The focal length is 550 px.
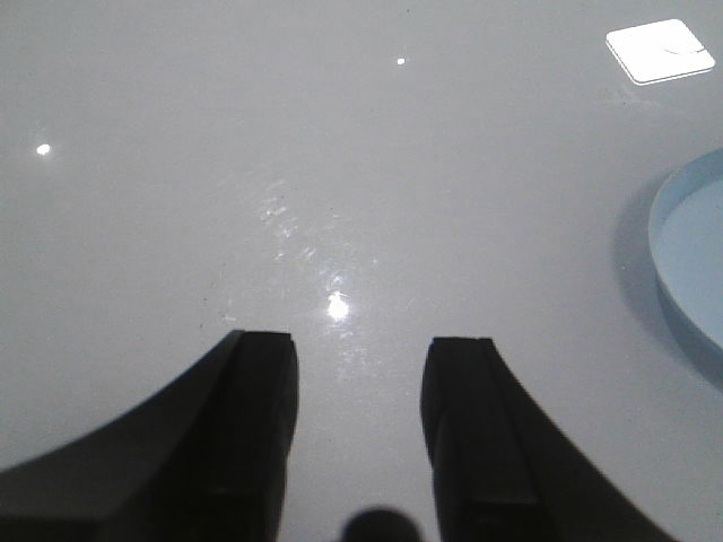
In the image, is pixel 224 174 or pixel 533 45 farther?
pixel 533 45

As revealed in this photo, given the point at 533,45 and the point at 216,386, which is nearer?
the point at 216,386

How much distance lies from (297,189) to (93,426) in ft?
0.69

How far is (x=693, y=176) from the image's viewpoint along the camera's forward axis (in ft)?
1.25

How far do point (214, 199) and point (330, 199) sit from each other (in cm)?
9.4

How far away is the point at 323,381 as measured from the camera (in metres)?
0.34

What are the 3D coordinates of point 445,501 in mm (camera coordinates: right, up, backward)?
(13, -41, -89)

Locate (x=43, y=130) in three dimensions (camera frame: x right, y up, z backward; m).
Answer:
(-0.295, 0.107, -0.518)

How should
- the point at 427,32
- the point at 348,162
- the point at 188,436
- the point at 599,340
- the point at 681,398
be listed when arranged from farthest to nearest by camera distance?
the point at 427,32, the point at 348,162, the point at 599,340, the point at 681,398, the point at 188,436

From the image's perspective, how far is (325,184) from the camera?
43.0 cm

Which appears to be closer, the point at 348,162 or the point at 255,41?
the point at 348,162

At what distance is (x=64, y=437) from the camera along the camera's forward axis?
1.107ft

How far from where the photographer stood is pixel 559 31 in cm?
50.0

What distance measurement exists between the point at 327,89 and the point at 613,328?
31.0 cm

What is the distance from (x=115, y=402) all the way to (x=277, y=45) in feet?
1.19

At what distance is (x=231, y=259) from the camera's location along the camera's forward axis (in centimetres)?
39.9

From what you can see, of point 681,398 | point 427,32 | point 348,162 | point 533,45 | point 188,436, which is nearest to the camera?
point 188,436

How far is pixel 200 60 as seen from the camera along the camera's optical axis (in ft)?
1.80

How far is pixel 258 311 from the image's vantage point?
371 mm

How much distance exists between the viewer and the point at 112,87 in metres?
0.54

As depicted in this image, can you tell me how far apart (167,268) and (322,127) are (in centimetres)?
17.2

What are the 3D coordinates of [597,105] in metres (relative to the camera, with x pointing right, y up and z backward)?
(0.185, 0.111, -0.439)

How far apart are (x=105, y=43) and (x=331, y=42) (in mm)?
248
